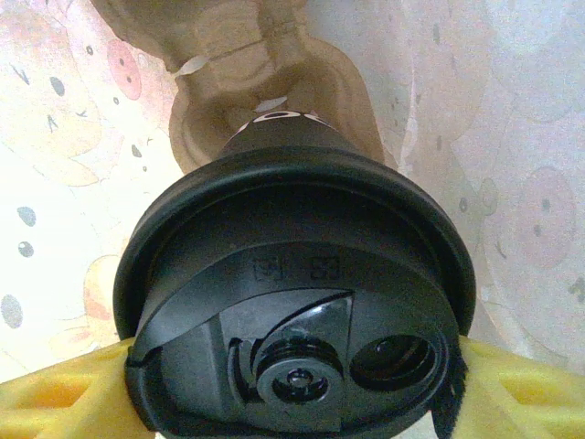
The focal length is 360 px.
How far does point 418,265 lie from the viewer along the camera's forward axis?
0.074 meters

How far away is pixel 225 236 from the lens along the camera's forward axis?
0.236ft

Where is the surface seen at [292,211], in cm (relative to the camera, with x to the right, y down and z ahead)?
(0.1, -0.2, 7.3)

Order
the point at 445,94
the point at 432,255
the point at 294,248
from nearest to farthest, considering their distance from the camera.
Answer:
1. the point at 294,248
2. the point at 432,255
3. the point at 445,94

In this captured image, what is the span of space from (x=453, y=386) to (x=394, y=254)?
33 millimetres

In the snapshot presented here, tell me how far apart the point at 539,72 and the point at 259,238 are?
0.236 meters

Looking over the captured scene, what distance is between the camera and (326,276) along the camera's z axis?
66 mm

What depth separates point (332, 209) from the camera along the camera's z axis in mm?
75

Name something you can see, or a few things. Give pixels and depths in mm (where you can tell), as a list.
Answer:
- takeout coffee [297, 311]: 68 mm
- brown pulp carrier [265, 91]

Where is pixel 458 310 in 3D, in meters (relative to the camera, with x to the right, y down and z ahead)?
(0.046, 0.024, 0.096)

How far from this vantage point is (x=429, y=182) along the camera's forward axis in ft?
0.851

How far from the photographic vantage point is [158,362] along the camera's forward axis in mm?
78

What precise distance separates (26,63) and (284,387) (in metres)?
0.237

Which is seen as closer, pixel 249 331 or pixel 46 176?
pixel 249 331

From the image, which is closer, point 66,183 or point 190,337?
point 190,337

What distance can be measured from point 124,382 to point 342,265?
0.051 metres

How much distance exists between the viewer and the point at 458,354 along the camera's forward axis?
7.9cm

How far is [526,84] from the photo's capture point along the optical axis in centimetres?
22.0
